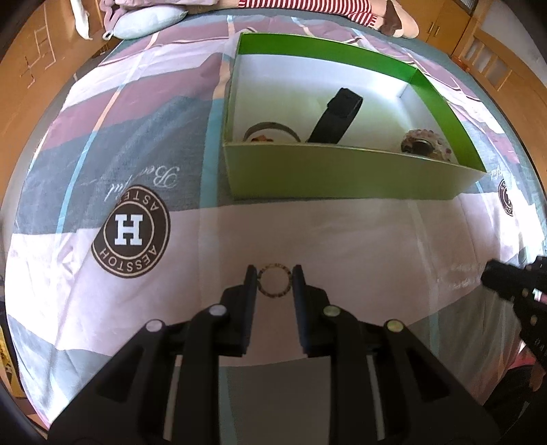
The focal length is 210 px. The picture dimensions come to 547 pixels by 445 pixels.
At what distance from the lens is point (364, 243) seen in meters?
0.173

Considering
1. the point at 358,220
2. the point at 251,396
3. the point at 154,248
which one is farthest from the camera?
the point at 358,220

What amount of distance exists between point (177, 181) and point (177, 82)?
18.7 cm

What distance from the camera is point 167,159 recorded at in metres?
0.184

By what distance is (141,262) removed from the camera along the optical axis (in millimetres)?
149

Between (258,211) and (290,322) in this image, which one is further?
(258,211)

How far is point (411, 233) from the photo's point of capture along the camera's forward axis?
0.595 ft

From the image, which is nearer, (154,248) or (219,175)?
(154,248)

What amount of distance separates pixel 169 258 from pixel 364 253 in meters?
0.164

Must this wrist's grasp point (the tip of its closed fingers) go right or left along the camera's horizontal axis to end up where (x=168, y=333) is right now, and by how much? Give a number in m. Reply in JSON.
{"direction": "left", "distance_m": 0.042}

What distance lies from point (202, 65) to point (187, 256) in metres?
0.275

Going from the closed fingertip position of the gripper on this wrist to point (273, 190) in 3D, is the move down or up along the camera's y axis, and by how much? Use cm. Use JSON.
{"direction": "up", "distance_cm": 5.6}

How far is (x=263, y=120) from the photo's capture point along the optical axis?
0.214m

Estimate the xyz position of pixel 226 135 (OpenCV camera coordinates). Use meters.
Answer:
(-0.028, -0.049, 0.116)

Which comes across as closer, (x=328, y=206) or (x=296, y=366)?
(x=296, y=366)

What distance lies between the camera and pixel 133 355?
5.1cm

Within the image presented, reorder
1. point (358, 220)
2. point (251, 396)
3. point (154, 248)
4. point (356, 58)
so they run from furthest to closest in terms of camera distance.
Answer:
1. point (356, 58)
2. point (358, 220)
3. point (154, 248)
4. point (251, 396)

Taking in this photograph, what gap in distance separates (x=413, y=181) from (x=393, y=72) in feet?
0.690

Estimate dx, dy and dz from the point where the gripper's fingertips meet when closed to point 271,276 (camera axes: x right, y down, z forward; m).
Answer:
(-0.001, 0.007, 0.016)

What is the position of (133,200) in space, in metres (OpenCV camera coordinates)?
(-0.124, -0.016, 0.157)

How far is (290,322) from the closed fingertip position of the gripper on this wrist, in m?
0.047

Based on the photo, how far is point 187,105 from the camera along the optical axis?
0.694 ft

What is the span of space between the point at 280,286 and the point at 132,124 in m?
0.257

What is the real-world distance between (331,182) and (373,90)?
23.3cm

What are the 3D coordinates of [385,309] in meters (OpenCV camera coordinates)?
(0.097, 0.079, 0.152)

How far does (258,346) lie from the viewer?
0.135 metres

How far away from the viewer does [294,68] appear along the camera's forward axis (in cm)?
23.7
